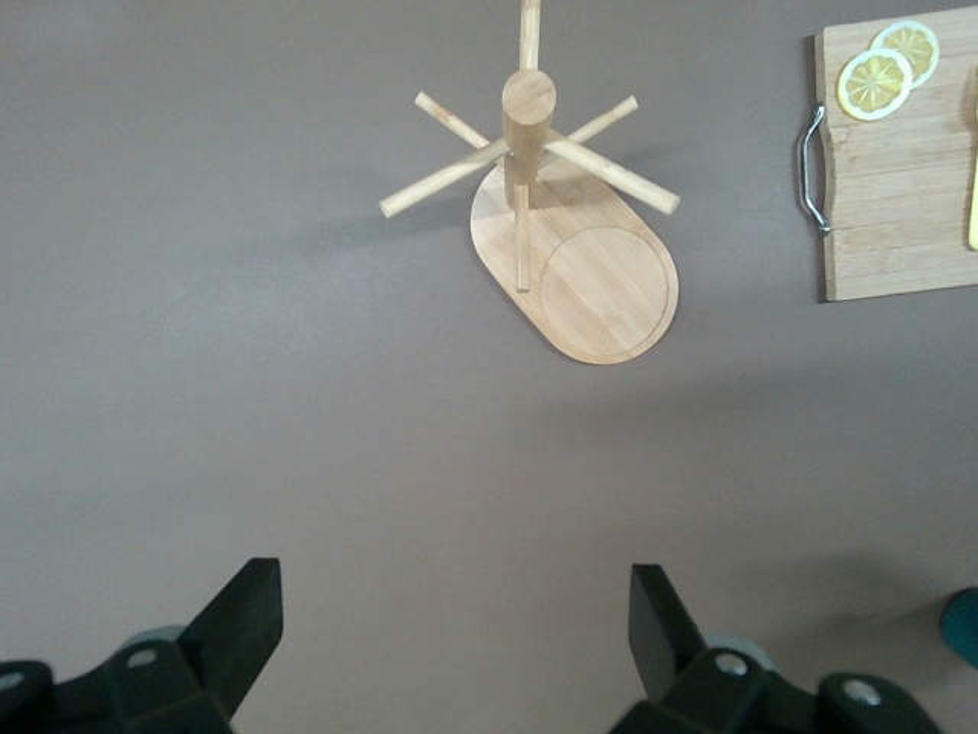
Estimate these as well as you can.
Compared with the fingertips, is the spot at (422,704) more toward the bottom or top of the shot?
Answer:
Bottom
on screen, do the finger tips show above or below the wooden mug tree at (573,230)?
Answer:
Below
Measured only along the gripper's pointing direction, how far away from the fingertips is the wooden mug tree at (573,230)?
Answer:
39.8 cm
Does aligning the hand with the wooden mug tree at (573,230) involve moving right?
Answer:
Yes
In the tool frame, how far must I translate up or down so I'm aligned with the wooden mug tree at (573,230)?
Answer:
16.0 cm up
